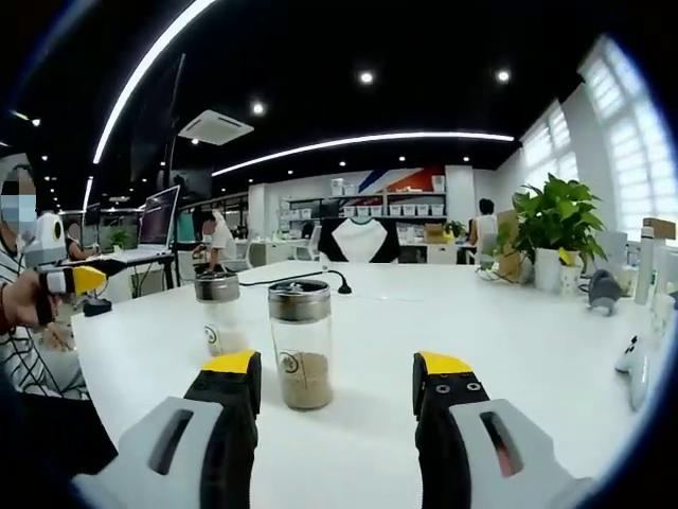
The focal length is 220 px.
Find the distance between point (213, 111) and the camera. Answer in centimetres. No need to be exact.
209 cm

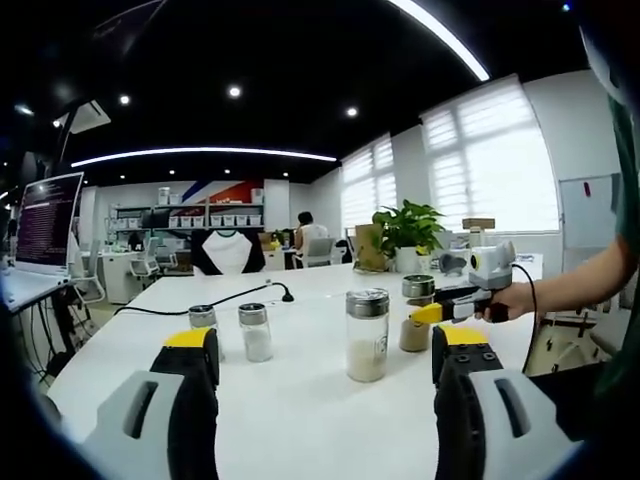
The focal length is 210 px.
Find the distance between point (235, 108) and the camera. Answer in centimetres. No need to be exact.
255 cm

